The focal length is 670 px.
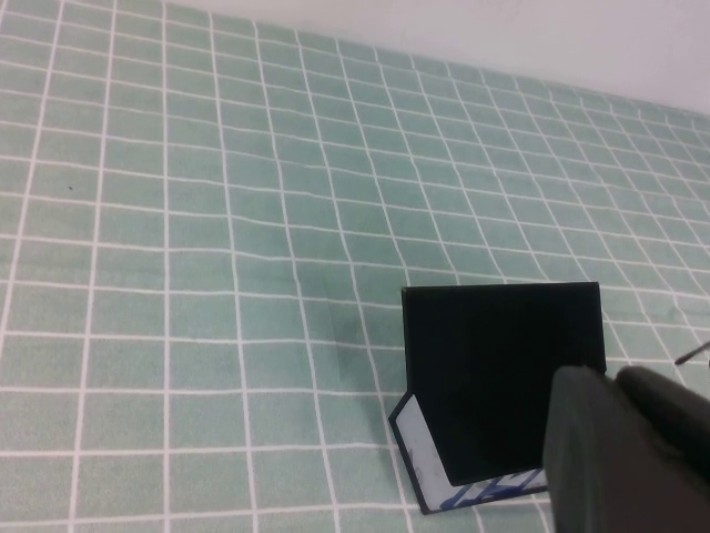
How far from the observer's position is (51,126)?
0.545 meters

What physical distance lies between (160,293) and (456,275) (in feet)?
0.817

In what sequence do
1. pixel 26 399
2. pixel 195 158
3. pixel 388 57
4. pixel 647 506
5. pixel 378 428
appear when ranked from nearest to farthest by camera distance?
1. pixel 647 506
2. pixel 26 399
3. pixel 378 428
4. pixel 195 158
5. pixel 388 57

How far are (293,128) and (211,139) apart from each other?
8.7 cm

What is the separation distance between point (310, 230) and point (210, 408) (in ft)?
0.625

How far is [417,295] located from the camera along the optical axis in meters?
0.414

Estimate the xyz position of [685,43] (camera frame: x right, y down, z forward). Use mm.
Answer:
(431, -300, 874)

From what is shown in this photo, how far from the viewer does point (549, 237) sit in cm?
65.9

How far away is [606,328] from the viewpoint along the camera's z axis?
593 millimetres

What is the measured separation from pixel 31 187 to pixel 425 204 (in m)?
0.333

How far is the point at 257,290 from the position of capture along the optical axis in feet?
1.630

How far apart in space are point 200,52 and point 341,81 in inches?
5.93

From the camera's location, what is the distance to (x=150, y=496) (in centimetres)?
37.5

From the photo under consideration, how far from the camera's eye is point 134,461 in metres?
0.385

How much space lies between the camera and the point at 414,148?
2.264 feet

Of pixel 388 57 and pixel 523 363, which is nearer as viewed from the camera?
pixel 523 363

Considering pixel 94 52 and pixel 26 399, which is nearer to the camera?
pixel 26 399

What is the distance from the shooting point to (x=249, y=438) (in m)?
0.416

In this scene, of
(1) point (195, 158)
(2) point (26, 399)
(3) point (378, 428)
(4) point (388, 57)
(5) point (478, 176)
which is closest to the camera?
(2) point (26, 399)

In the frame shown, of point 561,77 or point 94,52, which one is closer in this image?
point 94,52

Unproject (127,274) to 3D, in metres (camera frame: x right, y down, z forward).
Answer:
(-0.156, -0.001, 0.470)

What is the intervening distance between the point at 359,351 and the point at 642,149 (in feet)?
1.790

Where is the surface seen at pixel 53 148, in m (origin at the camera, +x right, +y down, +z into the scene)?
(-0.233, -0.100, 0.529)
